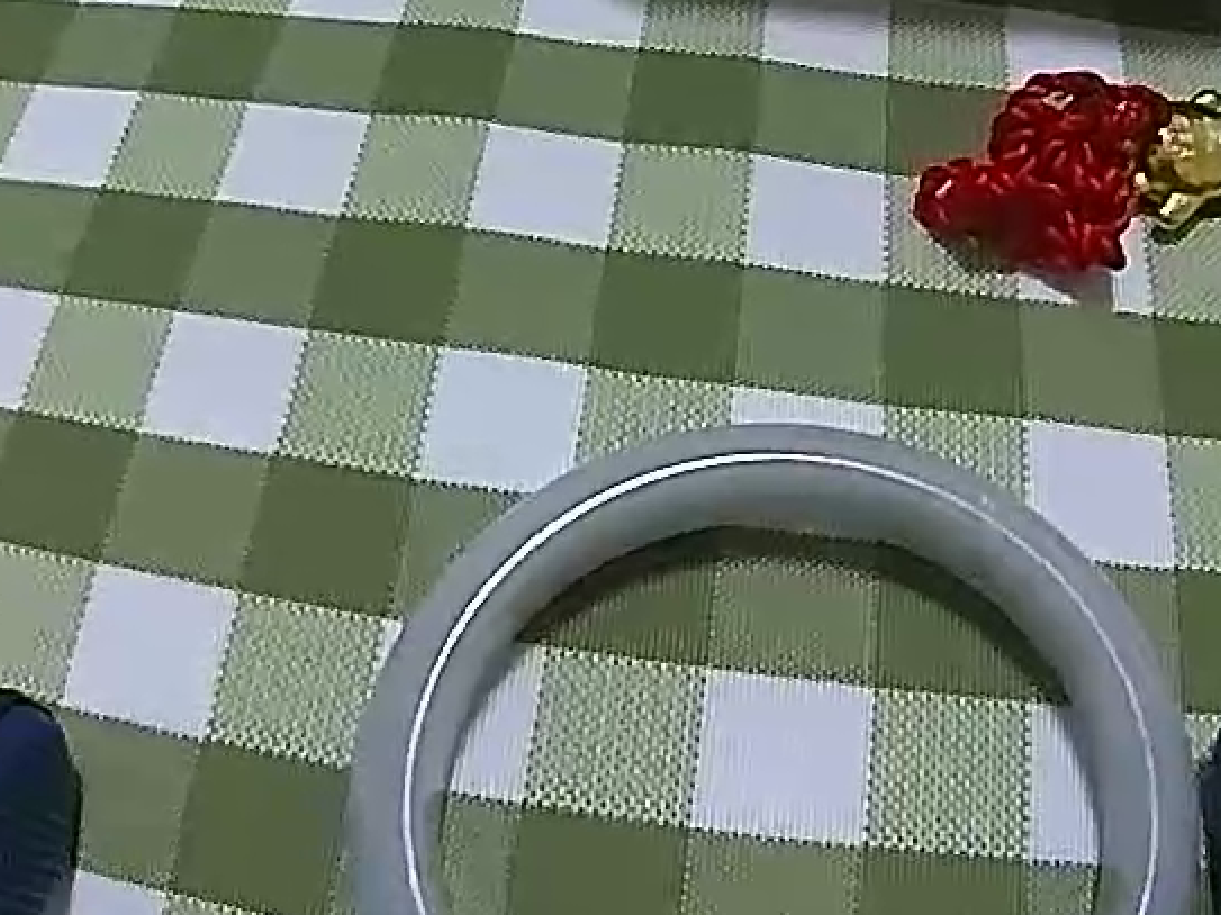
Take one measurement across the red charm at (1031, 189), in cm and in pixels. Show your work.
Physical size ≈ 2.1 cm
Edge pixels: (1010, 261), (1067, 74)
Size in the image = √((1067 − 1010)² + (261 − 74)²) = 195 px
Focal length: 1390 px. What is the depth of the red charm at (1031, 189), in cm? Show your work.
Depth = focal length × physical size / size in the image = 1390 × 2.1 / 195 = 15.0 cm
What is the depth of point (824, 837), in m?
0.110
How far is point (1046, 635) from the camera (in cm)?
11.6
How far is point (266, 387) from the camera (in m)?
0.134
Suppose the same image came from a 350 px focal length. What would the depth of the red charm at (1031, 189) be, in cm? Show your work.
Depth = focal length × physical size / size in the image = 350 × 2.1 / 195 = 3.8 cm
